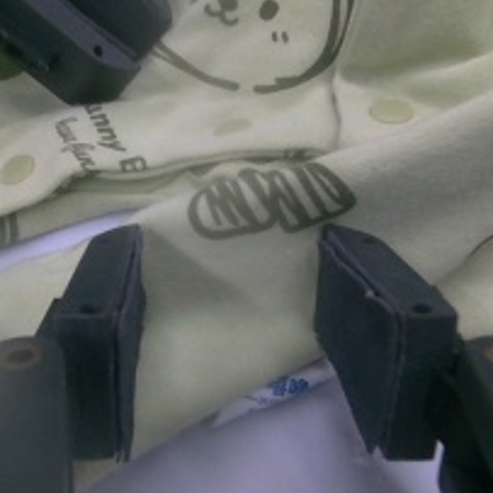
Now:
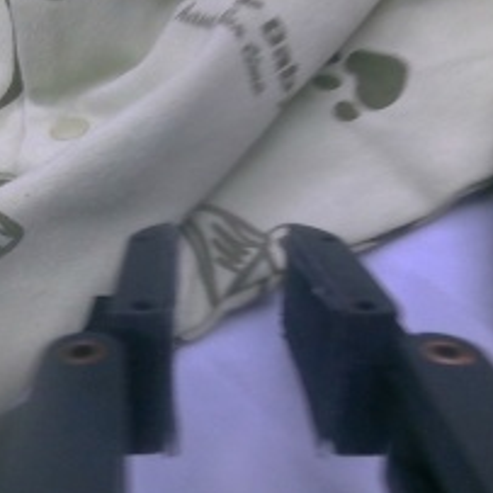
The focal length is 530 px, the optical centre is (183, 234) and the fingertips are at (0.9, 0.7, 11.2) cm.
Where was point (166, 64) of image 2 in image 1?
out of view
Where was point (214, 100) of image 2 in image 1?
out of view
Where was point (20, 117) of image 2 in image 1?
[327, 94]
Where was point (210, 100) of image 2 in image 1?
out of view
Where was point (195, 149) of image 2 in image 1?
out of view
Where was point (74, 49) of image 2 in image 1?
[415, 27]
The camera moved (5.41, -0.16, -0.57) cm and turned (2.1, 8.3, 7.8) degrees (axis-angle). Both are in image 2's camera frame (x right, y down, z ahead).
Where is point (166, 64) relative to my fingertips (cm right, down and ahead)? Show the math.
Match in image 1: out of view, so can't triangulate
Depth by eye: about 12.6 cm
Right of the camera = (x - centre x) * depth / focal length = (166 - 183) * 12.6 / 530 = -0.4 cm
Down from the camera = (y - centre y) * depth / focal length = (64 - 234) * 12.6 / 530 = -4.0 cm
Offset = (right, down, depth) - fingertips = (-0.4, -4.0, 12.6) - (0.9, 0.7, 11.2) = (-1.3, -4.7, 1.4) cm
Between the fingers? no
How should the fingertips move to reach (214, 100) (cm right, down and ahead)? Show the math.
Match in image 1: out of view, so can't triangulate
Depth by eye: about 12.3 cm
Right of the camera = (x - centre x) * depth / focal length = (214 - 183) * 12.3 / 530 = 0.7 cm
Down from the camera = (y - centre y) * depth / focal length = (100 - 234) * 12.3 / 530 = -3.1 cm
Offset = (right, down, depth) - fingertips = (0.7, -3.1, 12.3) - (0.9, 0.7, 11.2) = (-0.2, -3.8, 1.1) cm
Between the fingers? no
